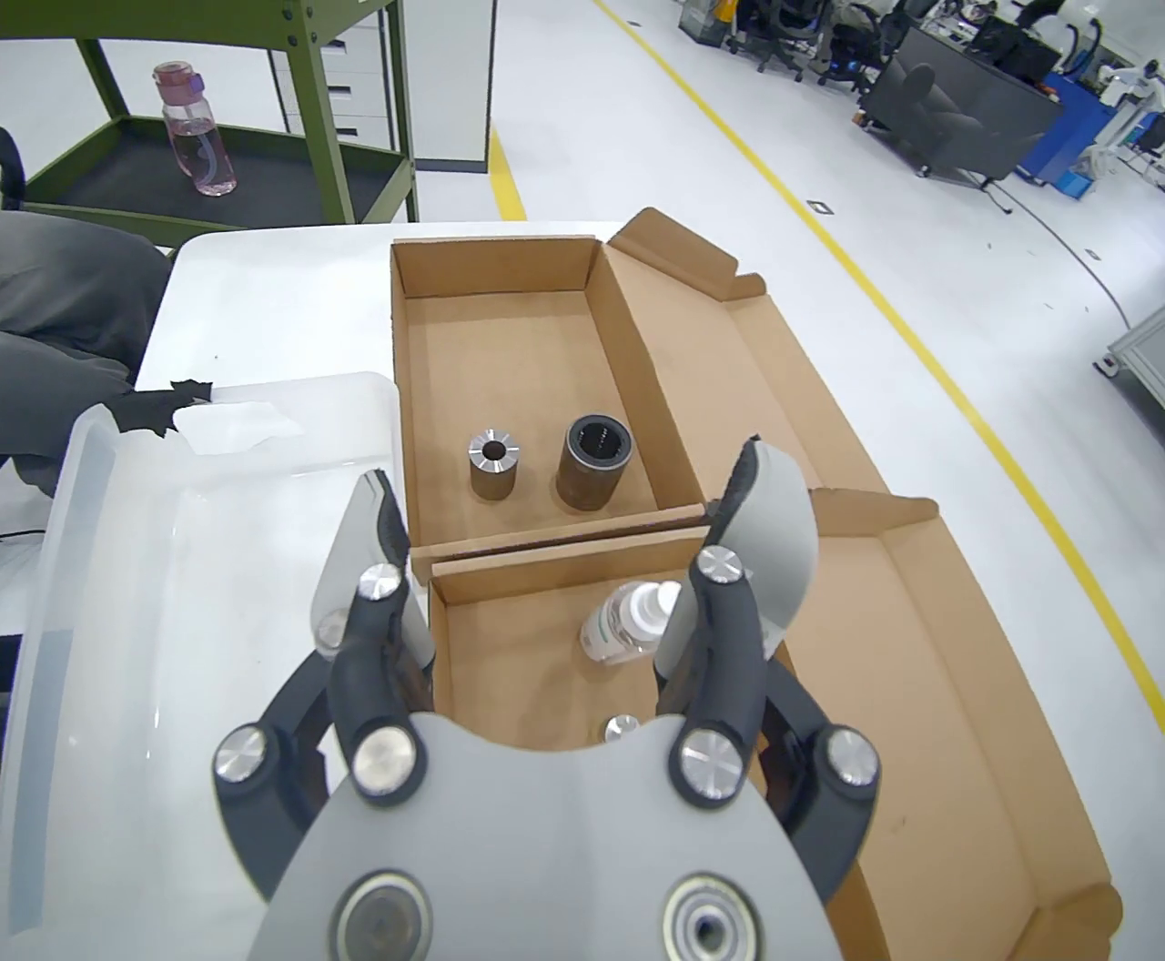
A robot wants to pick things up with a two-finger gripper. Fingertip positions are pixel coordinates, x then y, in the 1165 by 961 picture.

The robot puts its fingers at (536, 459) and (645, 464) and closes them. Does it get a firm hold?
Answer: Yes

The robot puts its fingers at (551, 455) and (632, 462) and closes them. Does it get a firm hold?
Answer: Yes

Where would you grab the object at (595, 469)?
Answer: [[551, 445], [634, 477]]

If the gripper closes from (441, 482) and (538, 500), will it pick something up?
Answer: No

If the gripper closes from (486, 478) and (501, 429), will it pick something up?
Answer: No

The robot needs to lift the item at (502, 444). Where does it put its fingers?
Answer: [[458, 470], [529, 469]]

